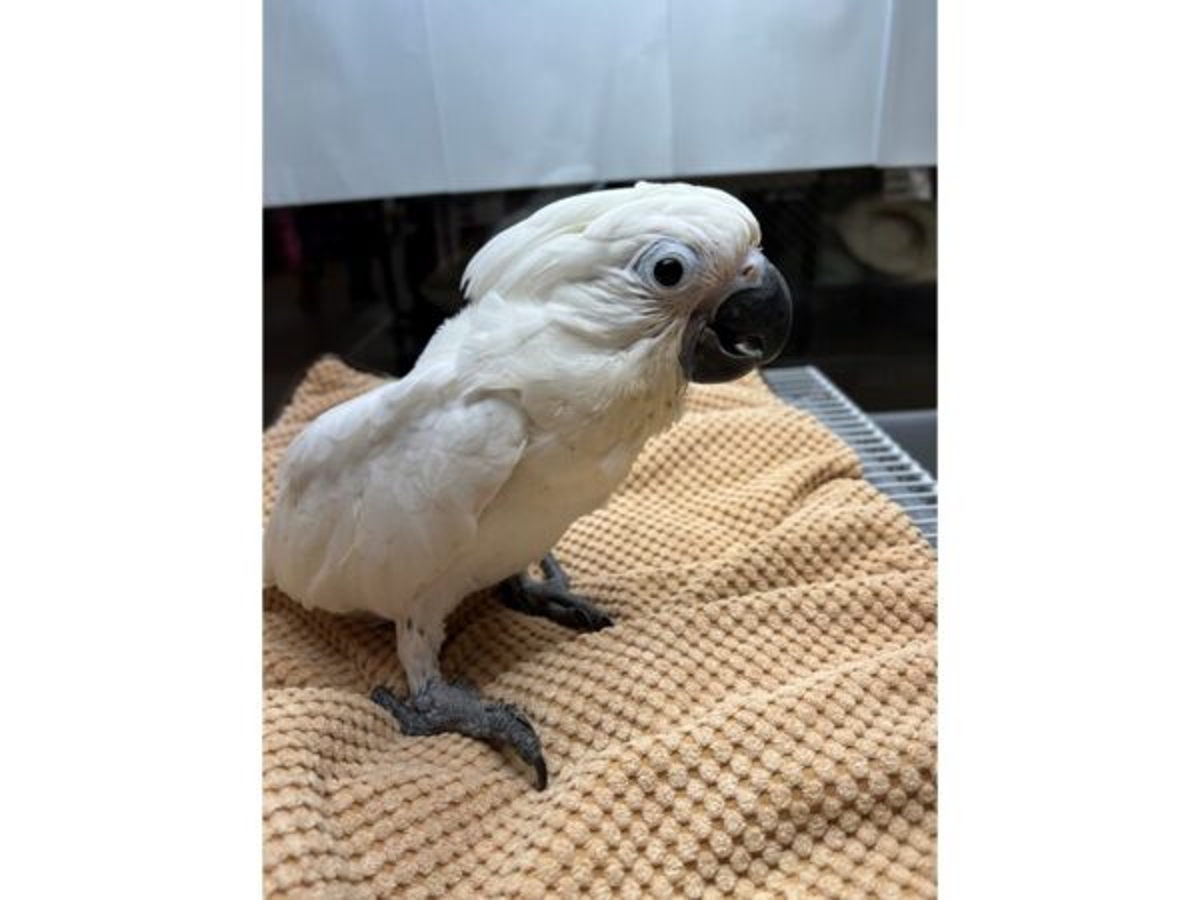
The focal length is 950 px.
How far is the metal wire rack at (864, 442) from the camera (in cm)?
50.0
